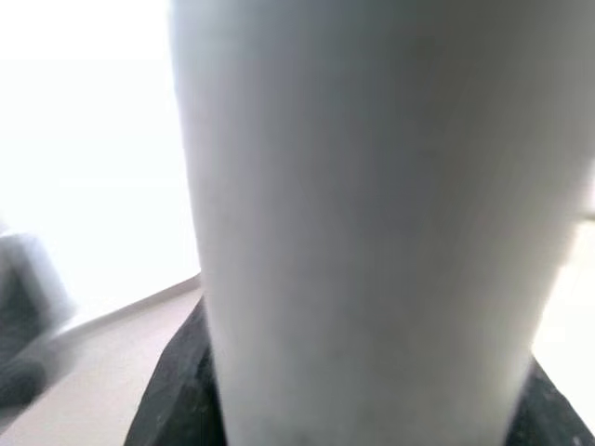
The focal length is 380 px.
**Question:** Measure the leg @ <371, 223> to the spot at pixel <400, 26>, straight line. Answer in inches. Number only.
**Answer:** 0.7

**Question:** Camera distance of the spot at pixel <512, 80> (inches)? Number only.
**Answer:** 1.3

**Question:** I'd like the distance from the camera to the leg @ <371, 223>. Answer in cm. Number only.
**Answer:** 3.9

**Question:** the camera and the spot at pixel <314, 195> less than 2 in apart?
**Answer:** yes

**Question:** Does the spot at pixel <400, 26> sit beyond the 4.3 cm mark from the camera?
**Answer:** no

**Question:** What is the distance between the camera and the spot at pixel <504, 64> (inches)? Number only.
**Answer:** 1.3

